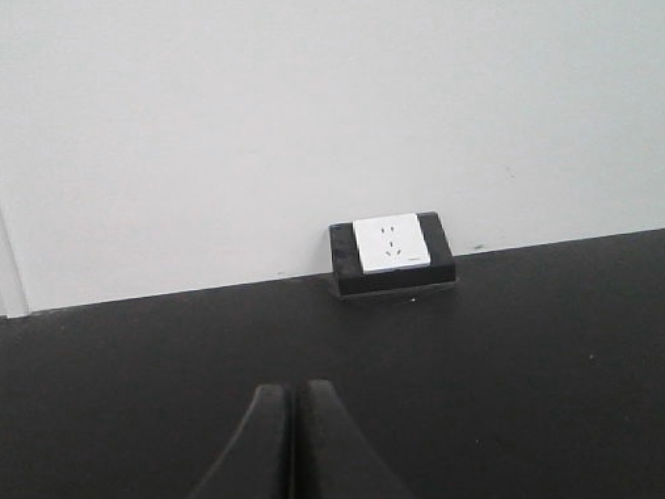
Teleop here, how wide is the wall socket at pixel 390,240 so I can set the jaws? 8.5 centimetres
